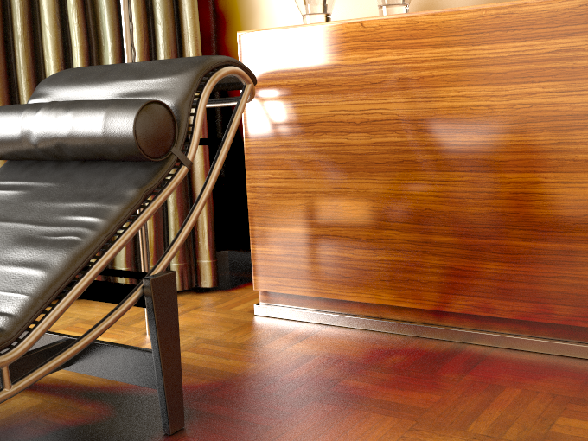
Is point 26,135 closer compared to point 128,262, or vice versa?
point 26,135

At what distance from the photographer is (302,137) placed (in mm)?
2254

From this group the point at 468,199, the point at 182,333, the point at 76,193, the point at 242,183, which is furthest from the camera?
the point at 242,183

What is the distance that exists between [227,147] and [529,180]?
0.76 m

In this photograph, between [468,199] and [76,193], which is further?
[468,199]

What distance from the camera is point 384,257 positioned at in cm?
216

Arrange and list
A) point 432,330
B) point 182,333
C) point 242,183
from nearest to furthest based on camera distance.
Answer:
point 432,330
point 182,333
point 242,183

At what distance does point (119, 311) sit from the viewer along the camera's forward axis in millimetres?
1542

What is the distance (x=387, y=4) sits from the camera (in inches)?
84.7

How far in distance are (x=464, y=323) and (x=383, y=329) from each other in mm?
247

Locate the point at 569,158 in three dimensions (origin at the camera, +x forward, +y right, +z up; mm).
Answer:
(1823, 671, 150)

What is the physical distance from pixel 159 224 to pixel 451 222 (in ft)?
3.79

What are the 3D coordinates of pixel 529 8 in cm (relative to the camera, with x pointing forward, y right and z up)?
(181, 58, 52)

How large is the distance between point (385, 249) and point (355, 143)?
310 millimetres

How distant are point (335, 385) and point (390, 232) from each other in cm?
49

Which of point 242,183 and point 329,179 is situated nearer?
point 329,179

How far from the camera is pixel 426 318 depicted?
2.15 meters

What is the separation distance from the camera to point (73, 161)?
1809mm

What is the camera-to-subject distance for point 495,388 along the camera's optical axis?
5.77 feet

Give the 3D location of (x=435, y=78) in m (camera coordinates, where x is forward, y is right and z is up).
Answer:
(1.98, 0.37, 0.38)

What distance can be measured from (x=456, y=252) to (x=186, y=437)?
853mm

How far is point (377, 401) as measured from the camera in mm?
1738

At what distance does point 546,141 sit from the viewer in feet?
6.06
